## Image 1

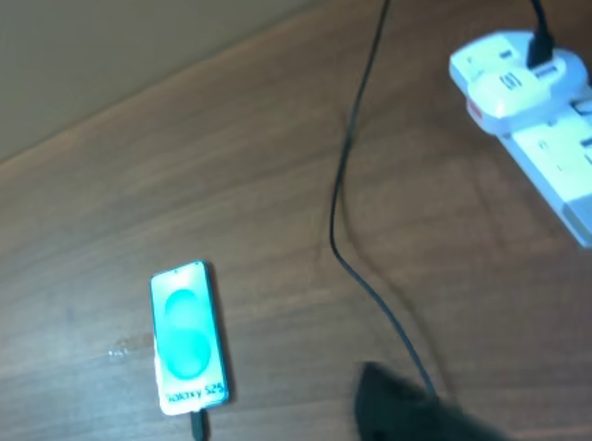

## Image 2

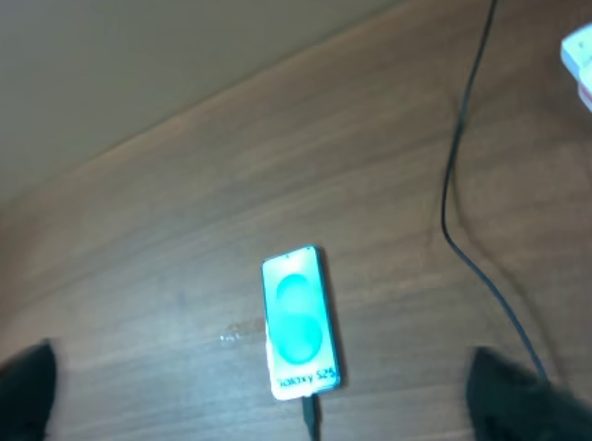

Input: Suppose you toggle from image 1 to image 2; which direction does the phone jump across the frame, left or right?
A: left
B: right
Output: B
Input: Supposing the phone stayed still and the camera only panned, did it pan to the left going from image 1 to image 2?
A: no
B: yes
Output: B
